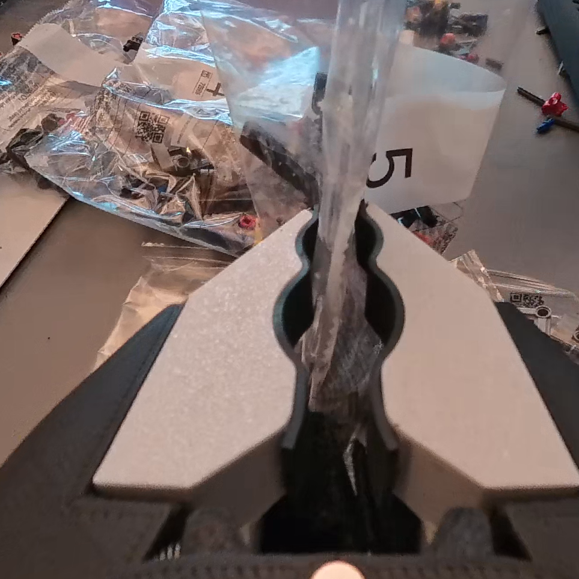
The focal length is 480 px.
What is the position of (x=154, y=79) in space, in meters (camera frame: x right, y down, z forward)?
(-0.080, -0.130, 0.298)

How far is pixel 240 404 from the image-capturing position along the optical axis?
0.251 feet

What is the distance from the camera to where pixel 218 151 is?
26.6 cm

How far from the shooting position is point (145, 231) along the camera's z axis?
0.276 metres

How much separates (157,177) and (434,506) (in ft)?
0.767

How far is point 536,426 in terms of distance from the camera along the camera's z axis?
6.9 cm

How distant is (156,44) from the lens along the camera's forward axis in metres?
0.317

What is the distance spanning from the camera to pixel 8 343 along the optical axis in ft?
0.773

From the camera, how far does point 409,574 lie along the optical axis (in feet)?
0.170

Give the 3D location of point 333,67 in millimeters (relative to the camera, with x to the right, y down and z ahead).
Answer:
(10, -50, 104)

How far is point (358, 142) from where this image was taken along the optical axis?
0.102 m

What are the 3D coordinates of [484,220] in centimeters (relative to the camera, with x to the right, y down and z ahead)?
(11.7, -4.2, 27.2)

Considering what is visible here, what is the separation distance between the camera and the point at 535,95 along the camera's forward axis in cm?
35.1
